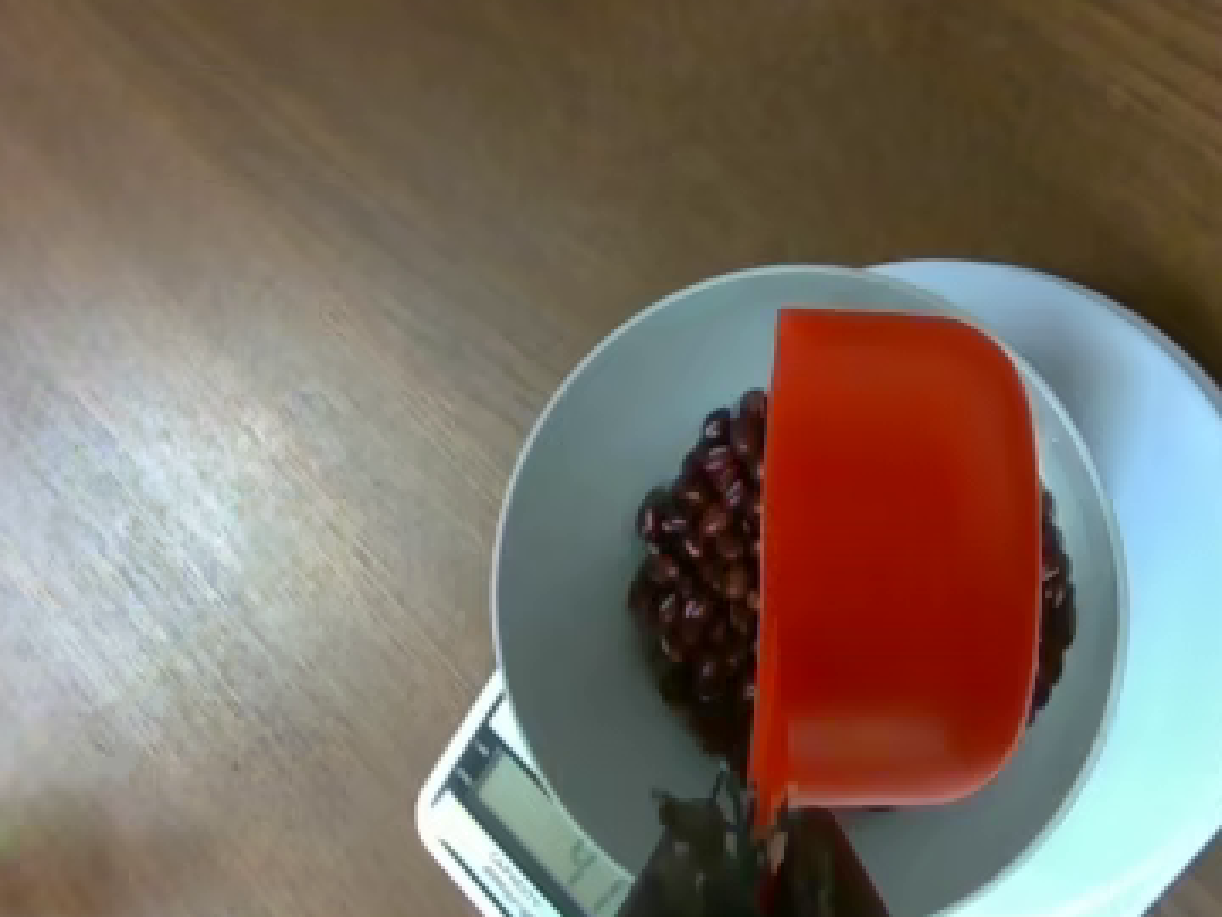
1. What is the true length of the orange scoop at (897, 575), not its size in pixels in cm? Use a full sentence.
The actual length of the orange scoop at (897, 575) is close to 5.4 cm.
